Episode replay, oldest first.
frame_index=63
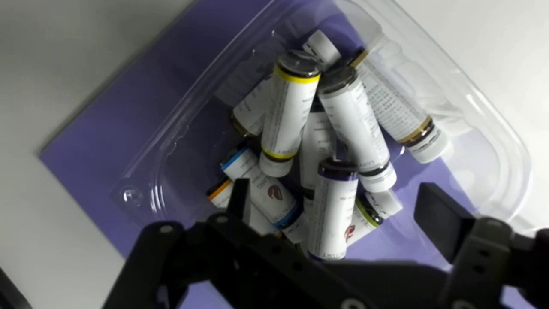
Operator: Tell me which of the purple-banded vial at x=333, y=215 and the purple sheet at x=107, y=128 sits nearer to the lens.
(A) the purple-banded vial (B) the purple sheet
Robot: A
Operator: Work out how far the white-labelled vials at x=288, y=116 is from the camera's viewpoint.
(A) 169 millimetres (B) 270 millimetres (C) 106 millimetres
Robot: A
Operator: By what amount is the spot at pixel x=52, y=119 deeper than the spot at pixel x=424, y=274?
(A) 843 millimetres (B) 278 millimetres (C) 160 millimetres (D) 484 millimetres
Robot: C
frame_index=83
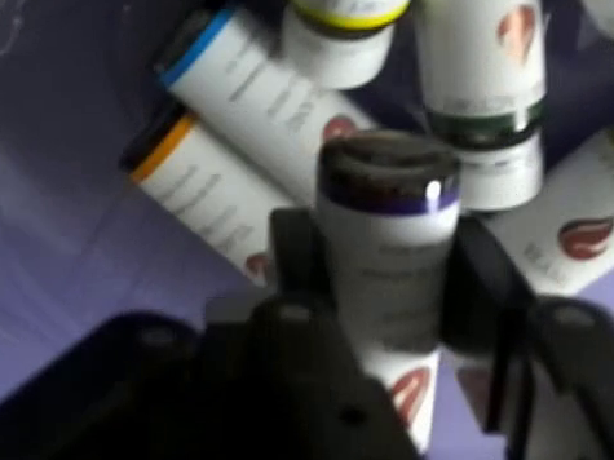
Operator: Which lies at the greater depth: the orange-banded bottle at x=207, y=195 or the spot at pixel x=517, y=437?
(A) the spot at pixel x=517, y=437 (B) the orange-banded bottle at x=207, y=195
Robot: B
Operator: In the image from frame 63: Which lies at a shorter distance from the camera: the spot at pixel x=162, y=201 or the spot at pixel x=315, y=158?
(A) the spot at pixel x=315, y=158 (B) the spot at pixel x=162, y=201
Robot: A
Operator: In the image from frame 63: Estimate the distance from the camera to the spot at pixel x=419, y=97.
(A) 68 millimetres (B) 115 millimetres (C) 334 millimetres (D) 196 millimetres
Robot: D
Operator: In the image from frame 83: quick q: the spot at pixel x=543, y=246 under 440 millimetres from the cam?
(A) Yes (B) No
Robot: A
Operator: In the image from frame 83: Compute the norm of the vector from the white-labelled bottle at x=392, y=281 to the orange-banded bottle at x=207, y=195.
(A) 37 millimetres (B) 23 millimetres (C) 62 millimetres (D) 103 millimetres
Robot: C
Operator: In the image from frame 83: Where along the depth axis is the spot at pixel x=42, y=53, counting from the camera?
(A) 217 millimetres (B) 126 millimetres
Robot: A
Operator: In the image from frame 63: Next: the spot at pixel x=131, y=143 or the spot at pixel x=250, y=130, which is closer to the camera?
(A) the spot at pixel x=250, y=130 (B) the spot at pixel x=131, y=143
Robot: A
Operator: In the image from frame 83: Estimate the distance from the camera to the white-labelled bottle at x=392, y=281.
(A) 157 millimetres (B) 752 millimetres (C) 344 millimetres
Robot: A
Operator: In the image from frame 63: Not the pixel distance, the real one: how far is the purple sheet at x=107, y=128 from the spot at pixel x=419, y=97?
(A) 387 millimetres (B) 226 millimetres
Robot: B
